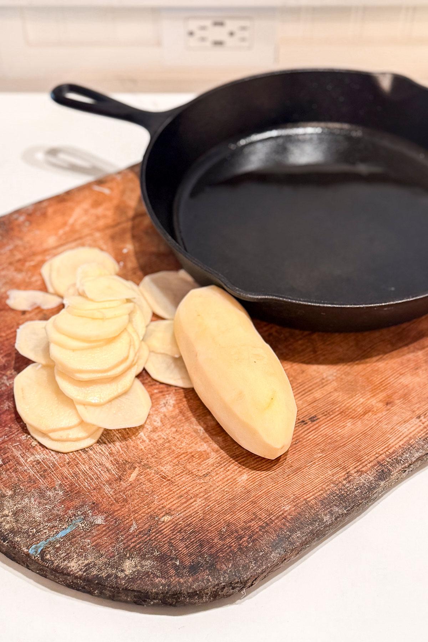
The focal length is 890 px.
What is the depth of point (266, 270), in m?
0.682
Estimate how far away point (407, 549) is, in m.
0.570
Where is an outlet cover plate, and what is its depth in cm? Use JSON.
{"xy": [219, 38], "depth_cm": 89.4}
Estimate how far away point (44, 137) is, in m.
0.894
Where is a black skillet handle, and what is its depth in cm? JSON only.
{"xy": [108, 106], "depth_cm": 73.9}
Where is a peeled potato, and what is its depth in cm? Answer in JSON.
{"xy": [235, 372], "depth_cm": 58.1}
